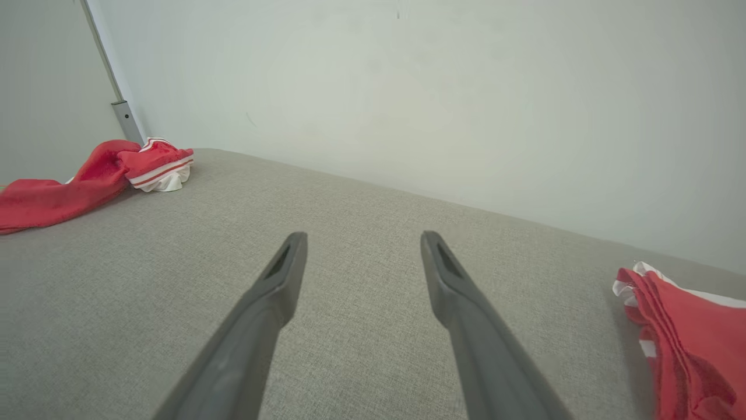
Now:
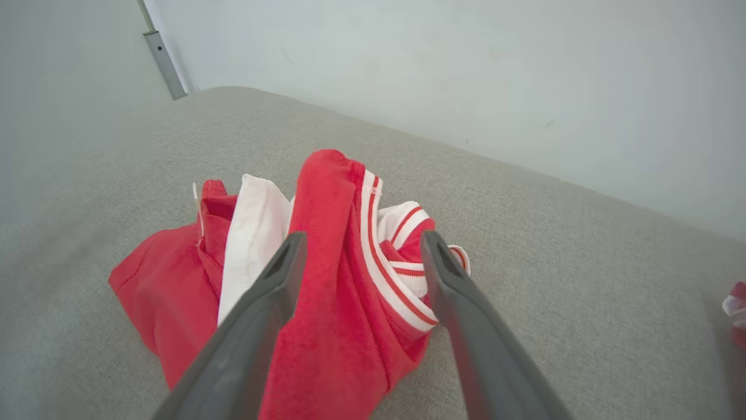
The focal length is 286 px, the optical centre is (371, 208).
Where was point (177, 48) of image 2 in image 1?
[144, 116]
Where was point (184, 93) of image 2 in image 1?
hidden
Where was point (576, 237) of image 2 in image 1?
[498, 250]
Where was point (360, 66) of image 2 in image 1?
[317, 128]
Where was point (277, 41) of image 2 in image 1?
[242, 109]
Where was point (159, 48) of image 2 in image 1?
[127, 116]
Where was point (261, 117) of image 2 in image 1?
[227, 172]
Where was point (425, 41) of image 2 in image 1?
[370, 107]
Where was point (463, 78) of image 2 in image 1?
[404, 135]
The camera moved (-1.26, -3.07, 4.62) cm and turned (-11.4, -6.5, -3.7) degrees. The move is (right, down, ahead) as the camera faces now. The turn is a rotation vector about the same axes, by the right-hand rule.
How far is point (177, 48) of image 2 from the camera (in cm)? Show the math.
Match in image 1: (144, 116)
Lens distortion: small
Corrected for the turn = (144, 116) rotated by (11.4, 6.5, 3.7) degrees = (184, 45)
Parallax in x = 184 - 177 = 7 px, too small to triangulate
Depth ≈ 82.6 cm
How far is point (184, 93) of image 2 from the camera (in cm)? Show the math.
Match in image 1: hidden, so can't triangulate
Depth ≈ 89.8 cm
